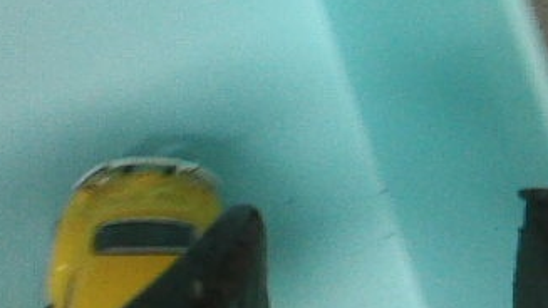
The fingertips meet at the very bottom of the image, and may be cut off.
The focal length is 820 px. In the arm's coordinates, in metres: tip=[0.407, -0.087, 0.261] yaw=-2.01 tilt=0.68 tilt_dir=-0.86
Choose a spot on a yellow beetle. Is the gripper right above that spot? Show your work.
Yellow beetle: pixel (139, 210)
Where the gripper would land: (221, 284)
Offset right in the image ~ -0.027 m
Offset up in the image ~ 0.018 m
Image right, in the arm's axes = (cos(yaw), sin(yaw)) = (cos(-2.01), sin(-2.01)) = (-0.425, -0.905)
Image up, in the arm's axes = (-sin(yaw), cos(yaw)) = (0.905, -0.425)
Move = offset right * image right + offset up * image up = -0.027 * (-0.425, -0.905) + 0.018 * (0.905, -0.425) = (0.028, 0.017) m
Target = tip + move = (0.407, -0.087) + (0.028, 0.017) = (0.435, -0.070) m
Distance to move = sqrt(0.028**2 + 0.017**2) = 0.033 m
Lined up (within 0.02 m)? 0.033 >= 0.02, so no
